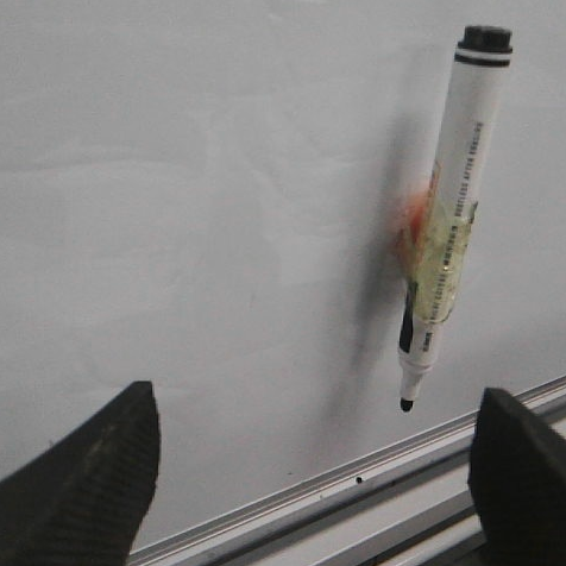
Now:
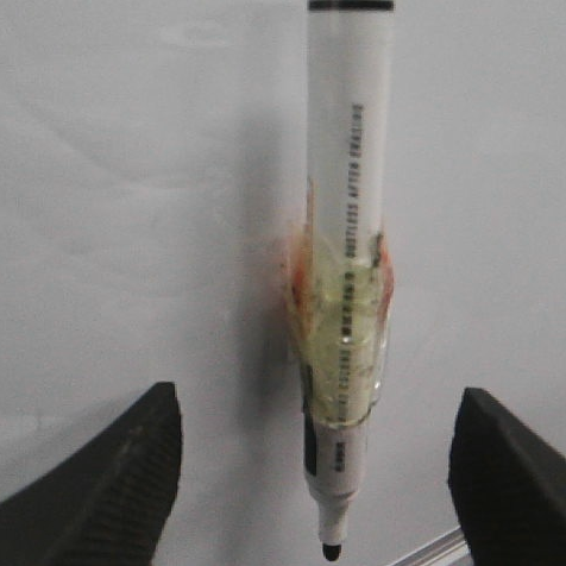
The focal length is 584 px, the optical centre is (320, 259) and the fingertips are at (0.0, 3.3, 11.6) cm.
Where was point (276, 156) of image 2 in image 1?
[409, 142]
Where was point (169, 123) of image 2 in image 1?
[355, 121]
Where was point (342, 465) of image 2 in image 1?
[427, 347]
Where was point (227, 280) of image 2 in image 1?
[366, 221]
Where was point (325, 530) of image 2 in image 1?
[405, 389]
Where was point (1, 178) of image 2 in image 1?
[263, 154]
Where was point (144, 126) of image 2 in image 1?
[341, 123]
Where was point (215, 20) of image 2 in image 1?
[392, 57]
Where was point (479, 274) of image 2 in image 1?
[522, 223]
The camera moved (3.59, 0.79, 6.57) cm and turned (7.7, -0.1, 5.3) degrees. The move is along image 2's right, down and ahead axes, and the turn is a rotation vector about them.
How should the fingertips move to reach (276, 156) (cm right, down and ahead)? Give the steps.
Same point in image 1: (409, 142)
Lens distortion: small
Without the rotation = (409, 142) rotated by (-7.7, 0.1, -5.3) degrees = (401, 214)
Parallax in x = 401 - 276 = 125 px
Pixels from centre = 401 - 320 = 81 px
Depth = (focal length * move right - pixels from centre * move ahead) / parallax = (584 * 3.59 - 81 * 6.57) / 125 = (2096.56 - 532.17) / 125 = 1564.39 / 125 = 12.5 cm
Right of the camera = (x - centre x) * depth / focal length = (276 - 320) * 12.5 / 584 = -0.9 cm
Down from the camera = (y - centre y) * depth / focal length = (156 - 259) * 12.5 / 584 = -2.2 cm
From the fingertips = (right, down, depth) - fingertips = (-0.9, -2.2, 12.5) - (0.0, 3.3, 11.6) = (-0.9, -5.5, 0.9) cm
Would the fingertips close on that exact spot? no
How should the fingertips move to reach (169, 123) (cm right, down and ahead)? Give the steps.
Same point in image 1: (355, 121)
Lens distortion: small
Without the rotation = (355, 121) rotated by (-7.7, 0.1, -5.3) degrees = (346, 199)
Parallax in x = 346 - 169 = 177 px
Pixels from centre = 346 - 320 = 26 px
Depth = (focal length * move right - pixels from centre * move ahead) / parallax = (584 * 3.59 - 26 * 6.57) / 177 = (2096.56 - 170.82) / 177 = 1925.74 / 177 = 10.9 cm
Right of the camera = (x - centre x) * depth / focal length = (169 - 320) * 10.9 / 584 = -2.8 cm
Down from the camera = (y - centre y) * depth / focal length = (123 - 259) * 10.9 / 584 = -2.5 cm
From the fingertips = (right, down, depth) - fingertips = (-2.8, -2.5, 10.9) - (0.0, 3.3, 11.6) = (-2.8, -5.8, -0.7) cm
Would the fingertips close on that exact spot? no
